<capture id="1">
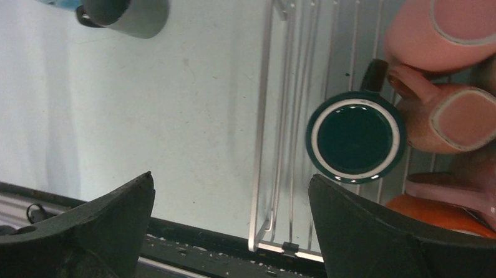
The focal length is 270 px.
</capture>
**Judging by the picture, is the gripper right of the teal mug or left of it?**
left

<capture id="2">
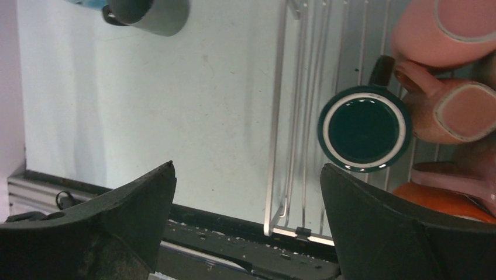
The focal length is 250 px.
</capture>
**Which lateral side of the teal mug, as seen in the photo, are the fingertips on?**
left

